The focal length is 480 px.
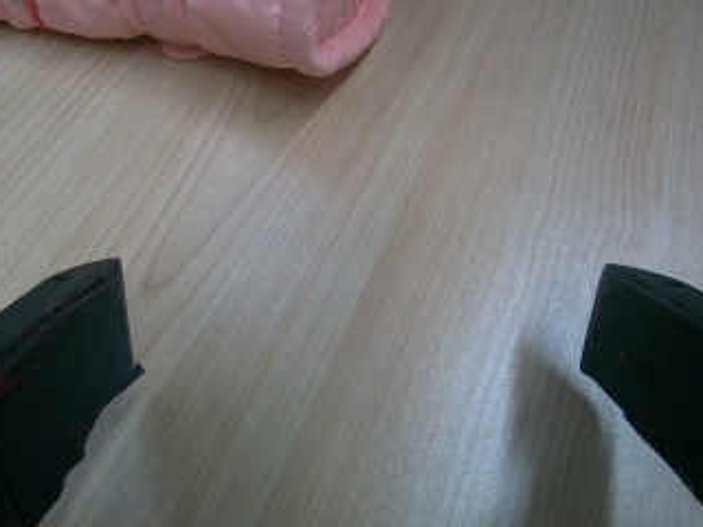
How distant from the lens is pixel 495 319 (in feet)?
0.362

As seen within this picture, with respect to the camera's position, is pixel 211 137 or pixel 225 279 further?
pixel 211 137

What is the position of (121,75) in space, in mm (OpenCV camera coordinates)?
(-74, -61, 148)

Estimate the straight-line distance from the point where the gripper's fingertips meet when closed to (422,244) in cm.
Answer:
2.2

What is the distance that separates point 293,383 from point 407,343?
2.7 centimetres

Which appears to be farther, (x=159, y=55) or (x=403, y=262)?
(x=159, y=55)

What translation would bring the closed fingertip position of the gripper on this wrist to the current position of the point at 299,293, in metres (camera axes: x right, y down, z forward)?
(-0.012, -0.001, -0.002)

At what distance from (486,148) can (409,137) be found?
0.069 feet

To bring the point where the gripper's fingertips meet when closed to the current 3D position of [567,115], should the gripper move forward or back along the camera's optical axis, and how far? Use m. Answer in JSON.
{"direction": "forward", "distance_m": 0.027}

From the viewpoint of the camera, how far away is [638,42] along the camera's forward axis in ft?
0.513

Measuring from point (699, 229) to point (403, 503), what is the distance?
98mm

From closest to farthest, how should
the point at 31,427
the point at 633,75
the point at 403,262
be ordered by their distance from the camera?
the point at 31,427
the point at 403,262
the point at 633,75

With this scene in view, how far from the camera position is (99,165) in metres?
0.130

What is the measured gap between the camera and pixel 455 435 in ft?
0.321

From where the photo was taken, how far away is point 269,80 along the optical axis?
14.7cm

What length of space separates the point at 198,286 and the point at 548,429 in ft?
0.270

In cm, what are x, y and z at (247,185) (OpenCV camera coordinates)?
(-2.8, -2.1, 12.7)

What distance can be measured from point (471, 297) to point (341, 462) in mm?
47

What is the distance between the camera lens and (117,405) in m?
0.098

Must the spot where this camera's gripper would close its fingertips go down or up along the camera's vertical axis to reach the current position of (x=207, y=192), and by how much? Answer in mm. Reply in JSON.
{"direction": "up", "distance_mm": 27}

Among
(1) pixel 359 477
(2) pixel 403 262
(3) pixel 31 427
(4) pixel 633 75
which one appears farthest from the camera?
(4) pixel 633 75

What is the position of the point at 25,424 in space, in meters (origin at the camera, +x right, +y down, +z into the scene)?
(-0.043, 0.021, 0.059)

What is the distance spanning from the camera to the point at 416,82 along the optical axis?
14.7 centimetres

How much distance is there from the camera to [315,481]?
9.3 centimetres

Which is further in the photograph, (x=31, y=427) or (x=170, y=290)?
(x=170, y=290)

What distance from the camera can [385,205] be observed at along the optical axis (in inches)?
4.92

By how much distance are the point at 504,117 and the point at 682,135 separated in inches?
1.86
